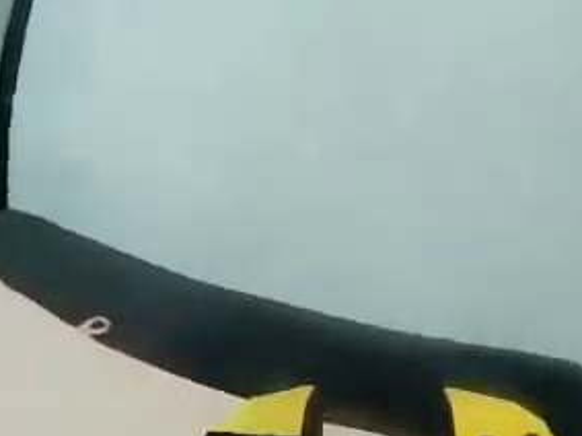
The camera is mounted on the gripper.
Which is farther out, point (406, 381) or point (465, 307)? point (465, 307)
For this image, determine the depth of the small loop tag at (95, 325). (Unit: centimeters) 44.3
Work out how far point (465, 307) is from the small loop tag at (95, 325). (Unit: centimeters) 44.9
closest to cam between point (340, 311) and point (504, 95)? point (504, 95)
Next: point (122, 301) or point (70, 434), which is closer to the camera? point (70, 434)
